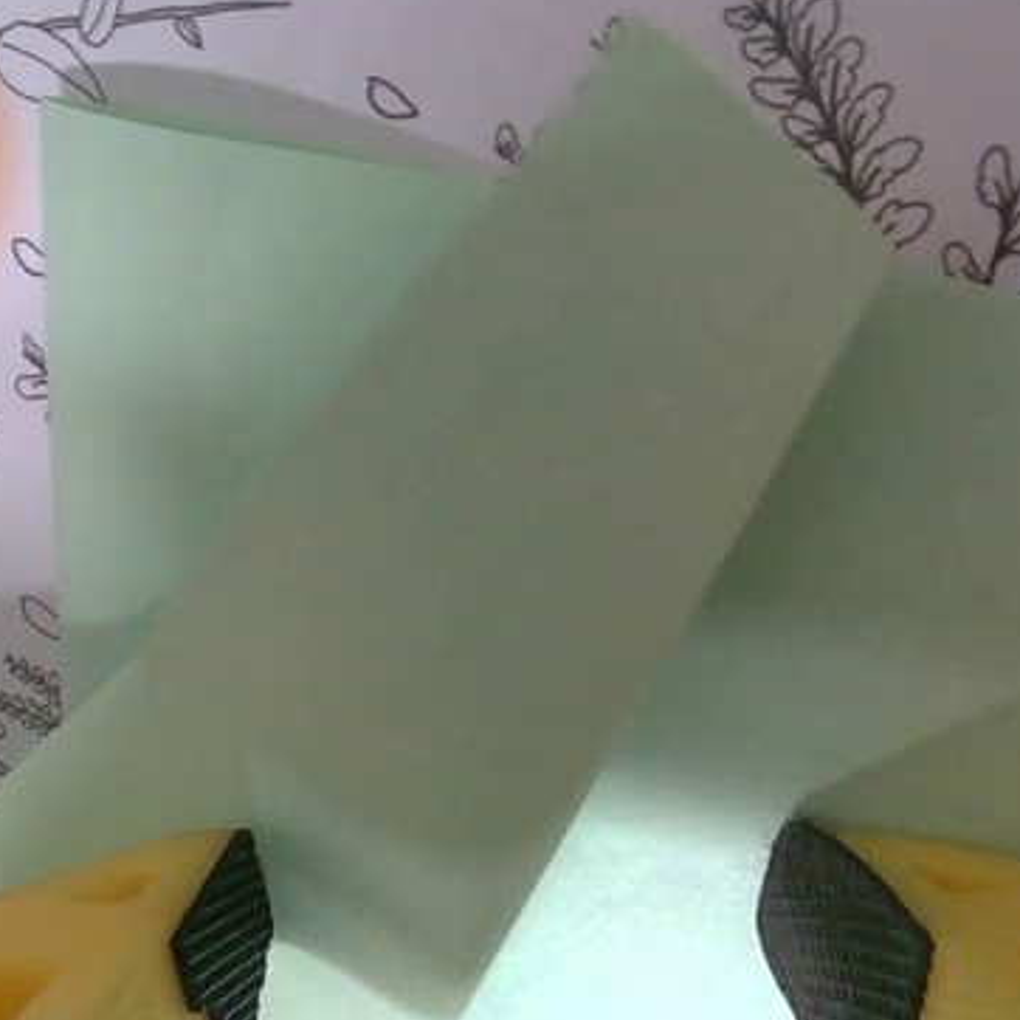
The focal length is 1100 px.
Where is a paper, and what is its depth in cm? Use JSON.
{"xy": [480, 548], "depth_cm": 8.4}
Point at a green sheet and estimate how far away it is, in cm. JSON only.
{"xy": [1007, 610], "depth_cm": 7.8}
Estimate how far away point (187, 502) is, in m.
0.099
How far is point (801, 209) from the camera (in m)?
0.072
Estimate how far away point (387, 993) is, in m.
0.098
